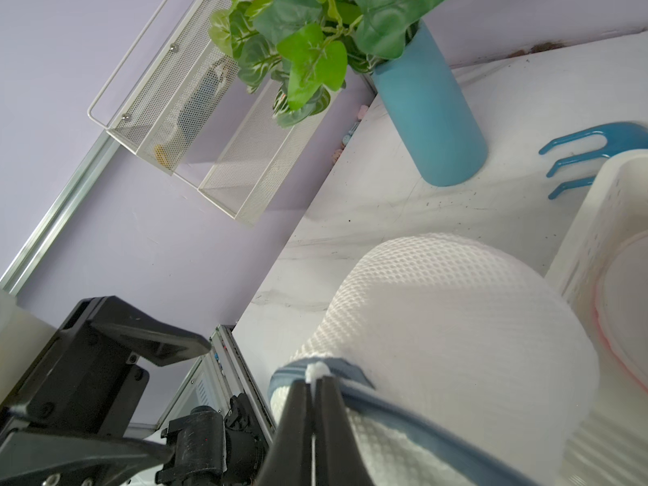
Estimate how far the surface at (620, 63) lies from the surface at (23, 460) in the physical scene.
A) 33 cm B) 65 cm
B
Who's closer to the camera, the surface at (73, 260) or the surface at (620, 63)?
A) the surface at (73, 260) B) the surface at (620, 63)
B
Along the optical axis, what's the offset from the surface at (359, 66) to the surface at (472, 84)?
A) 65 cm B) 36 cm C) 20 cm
C
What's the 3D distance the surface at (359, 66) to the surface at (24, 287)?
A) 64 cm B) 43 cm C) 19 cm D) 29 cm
A
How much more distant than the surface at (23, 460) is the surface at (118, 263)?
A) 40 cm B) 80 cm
A
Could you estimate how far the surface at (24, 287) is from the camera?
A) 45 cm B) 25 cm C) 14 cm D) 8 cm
A
